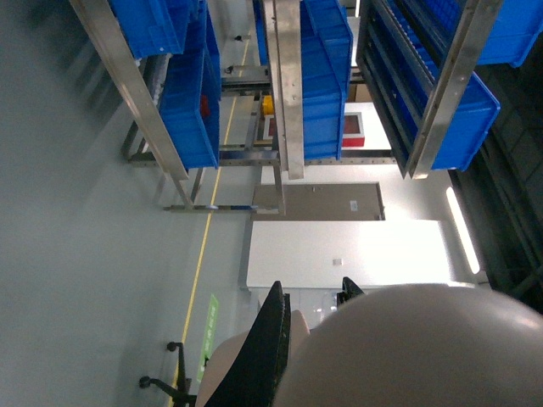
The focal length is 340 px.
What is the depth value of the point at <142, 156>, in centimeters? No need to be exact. 184 centimeters, roughly.
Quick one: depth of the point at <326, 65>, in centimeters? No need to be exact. It's 126 centimeters away.
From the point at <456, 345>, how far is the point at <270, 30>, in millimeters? About 1062 millimeters.
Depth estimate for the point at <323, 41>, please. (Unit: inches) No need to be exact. The point at <323, 41> sits about 52 inches away.
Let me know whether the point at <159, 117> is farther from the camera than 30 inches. Yep.
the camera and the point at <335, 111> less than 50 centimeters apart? Nope.
